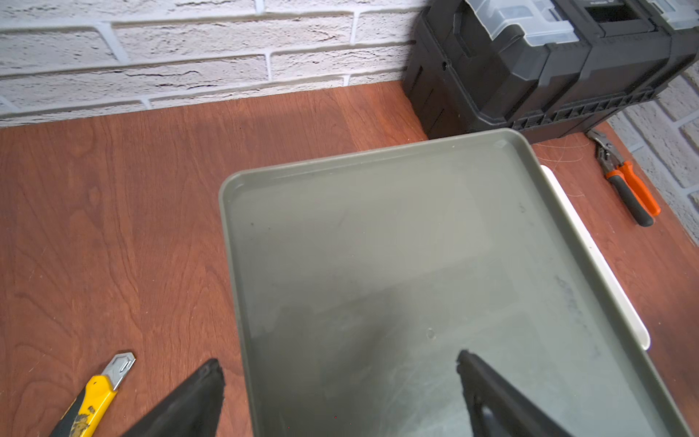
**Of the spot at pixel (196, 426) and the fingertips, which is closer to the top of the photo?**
the fingertips

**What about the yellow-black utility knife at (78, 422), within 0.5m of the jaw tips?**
yes

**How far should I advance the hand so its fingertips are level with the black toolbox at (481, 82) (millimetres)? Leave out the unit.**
294

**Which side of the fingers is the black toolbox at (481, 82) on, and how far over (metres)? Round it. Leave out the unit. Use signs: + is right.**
+0.18

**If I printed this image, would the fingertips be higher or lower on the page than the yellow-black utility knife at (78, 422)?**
higher

